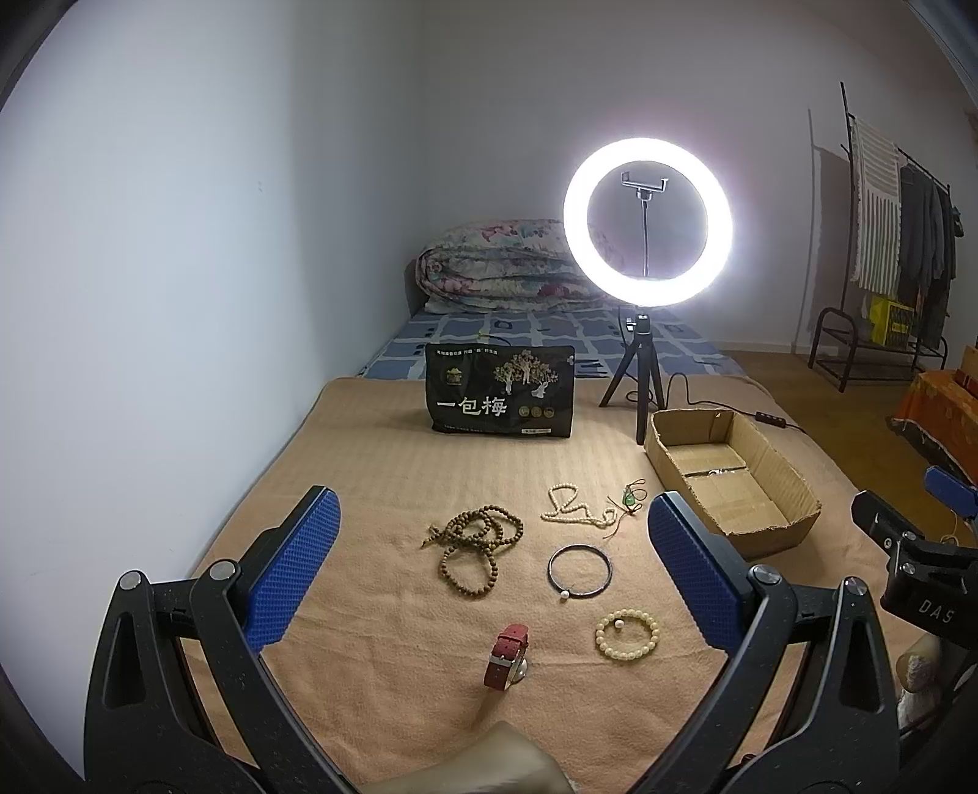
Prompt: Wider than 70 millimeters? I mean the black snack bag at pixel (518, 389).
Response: yes

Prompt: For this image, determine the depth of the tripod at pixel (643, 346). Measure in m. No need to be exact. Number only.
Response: 0.57

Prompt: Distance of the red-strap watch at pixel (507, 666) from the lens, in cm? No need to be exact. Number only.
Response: 23

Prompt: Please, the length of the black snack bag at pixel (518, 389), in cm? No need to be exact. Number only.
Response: 23

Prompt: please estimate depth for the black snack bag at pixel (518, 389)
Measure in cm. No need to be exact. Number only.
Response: 58

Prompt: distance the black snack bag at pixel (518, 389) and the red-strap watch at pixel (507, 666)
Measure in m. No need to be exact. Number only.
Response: 0.41

